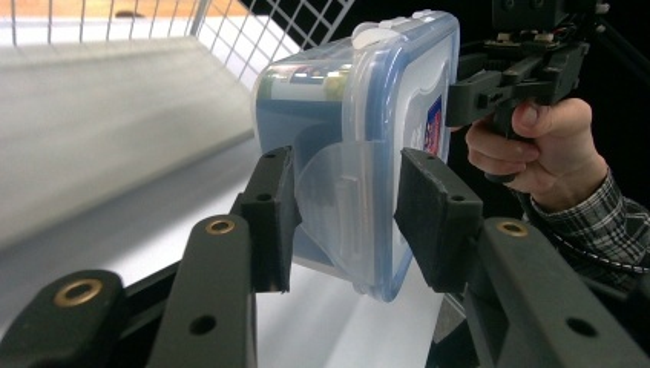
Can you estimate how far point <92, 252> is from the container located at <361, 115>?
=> Roughly 21.3 centimeters.
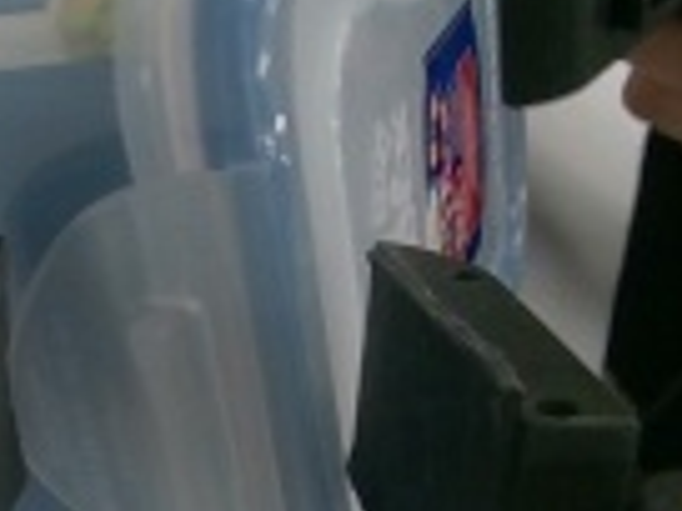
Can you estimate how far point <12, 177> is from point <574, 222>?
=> Roughly 27.3 centimeters.
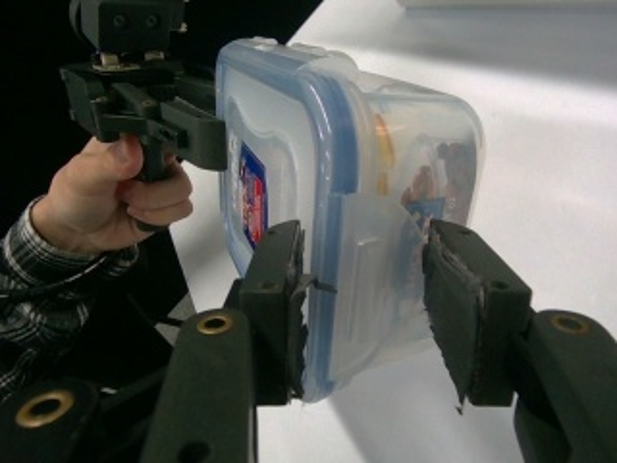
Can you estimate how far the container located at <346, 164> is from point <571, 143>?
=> Roughly 14.7 centimeters.
